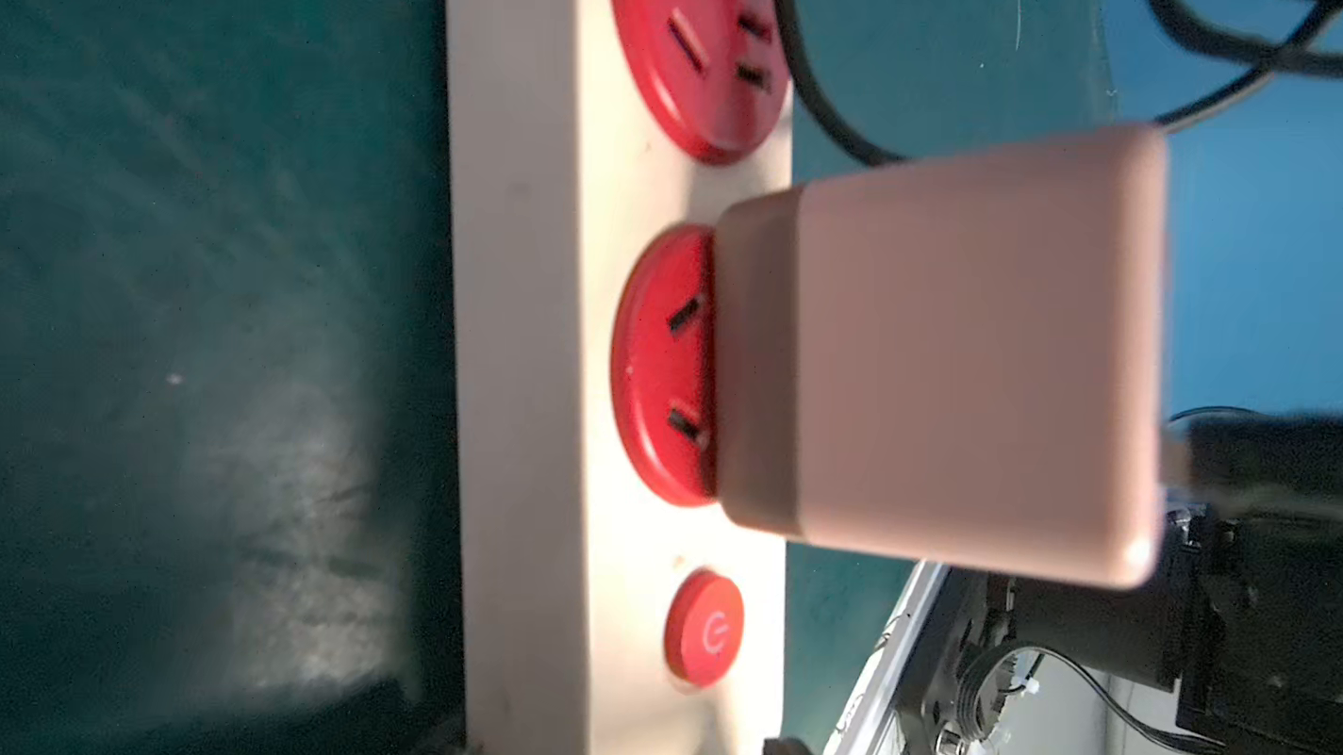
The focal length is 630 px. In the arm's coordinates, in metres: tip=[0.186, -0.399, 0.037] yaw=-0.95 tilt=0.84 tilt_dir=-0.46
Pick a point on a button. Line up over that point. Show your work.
Button: pixel (705, 625)
Spot straight below the gripper: (615, 740)
Gap right in the image ≈ 0.008 m
Gap up in the image ≈ 0.018 m
Image right, in the arm's axes = (cos(yaw), sin(yaw)) = (cos(-0.95), sin(-0.95)) = (0.582, -0.813)
Image up, in the arm's axes = (-sin(yaw), cos(yaw)) = (0.813, 0.582)
Move = gap right × image right + gap up × image up = 0.008 × (0.582, -0.813) + 0.018 × (0.813, 0.582) = (0.019, 0.004) m
Target = tip + move = (0.186, -0.399) + (0.019, 0.004) = (0.205, -0.395) m
Distance to move = √(0.019² + 0.004²) = 0.019 m
Lined up to begin with (within 0.02 m)? 0.019 < 0.02, so yes
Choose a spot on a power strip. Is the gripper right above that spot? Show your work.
Power strip: pixel (534, 367)
Spot straight below the gripper: (615, 740)
Gap right in the image ≈ -0.012 m
Gap up in the image ≈ 0.053 m
Image right, in the arm's axes = (cos(yaw), sin(yaw)) = (cos(-0.95), sin(-0.95)) = (0.582, -0.813)
Image up, in the arm's axes = (-sin(yaw), cos(yaw)) = (0.813, 0.582)
Move = gap right × image right + gap up × image up = -0.012 × (0.582, -0.813) + 0.053 × (0.813, 0.582) = (0.036, 0.041) m
Target = tip + move = (0.186, -0.399) + (0.036, 0.041) = (0.222, -0.358) m
Distance to move = √(0.036² + 0.041²) = 0.055 m
Lined up (within 0.02 m)? 0.055 ≥ 0.02, so no
